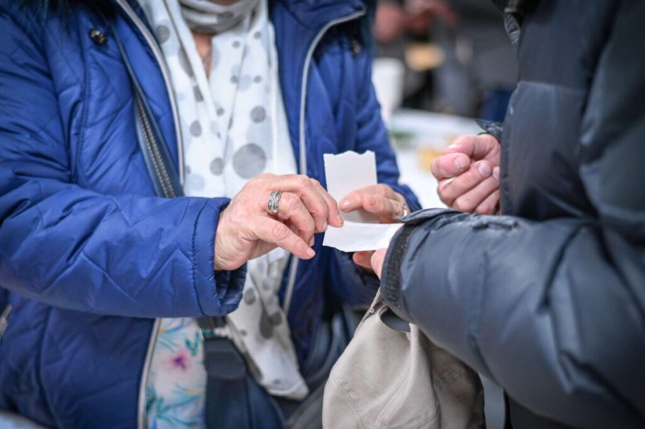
Question: The length of the jacket sleeve cuff seen at [204, 270] is what in cm? Tell me briefly.
Answer: Probably 10.3 centimeters.

Question: How much does the white cup seen at [388, 84] measure along its longest side in cm? Tell me briefly.
Answer: Maybe 12.6 centimeters.

Question: How far away does the white paper slip seen at [357, 220] sit from the point where this was shot in cm? Tell me briefly.
Answer: 86.8 centimeters.

